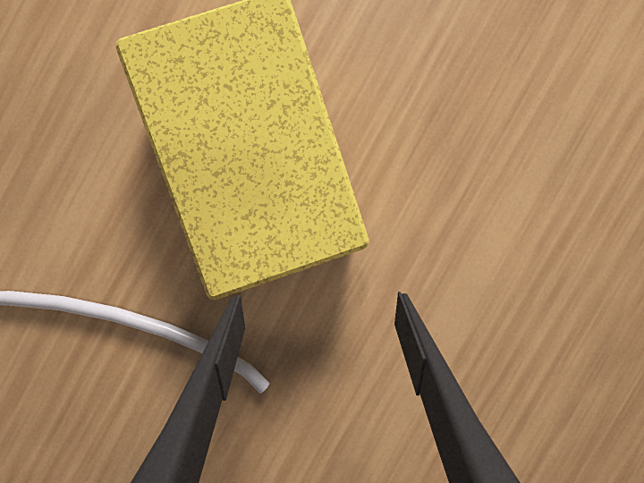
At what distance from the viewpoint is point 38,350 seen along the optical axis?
6.69 inches

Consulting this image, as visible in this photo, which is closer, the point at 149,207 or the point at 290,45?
the point at 290,45

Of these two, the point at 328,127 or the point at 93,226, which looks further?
the point at 93,226

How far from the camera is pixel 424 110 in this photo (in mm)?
175

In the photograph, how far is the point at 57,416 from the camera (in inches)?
6.79

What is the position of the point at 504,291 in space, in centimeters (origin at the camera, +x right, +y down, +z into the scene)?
(9.9, 2.7, 18.2)

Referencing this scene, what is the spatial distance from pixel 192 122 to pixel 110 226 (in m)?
0.078

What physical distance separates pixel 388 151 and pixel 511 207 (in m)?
0.073

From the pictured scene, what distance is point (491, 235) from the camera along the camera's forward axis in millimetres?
180

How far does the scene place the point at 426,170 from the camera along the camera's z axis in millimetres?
176

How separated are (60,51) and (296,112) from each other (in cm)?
12.7

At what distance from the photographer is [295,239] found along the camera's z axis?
13.5cm

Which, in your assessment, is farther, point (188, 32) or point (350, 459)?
point (350, 459)

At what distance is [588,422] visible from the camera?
190 millimetres

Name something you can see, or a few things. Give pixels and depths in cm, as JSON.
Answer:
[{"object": "sponge", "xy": [243, 143], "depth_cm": 13.2}]

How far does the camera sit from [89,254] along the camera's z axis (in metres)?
0.169

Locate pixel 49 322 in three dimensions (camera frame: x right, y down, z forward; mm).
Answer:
(-137, 41, 170)

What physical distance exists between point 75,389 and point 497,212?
0.781ft
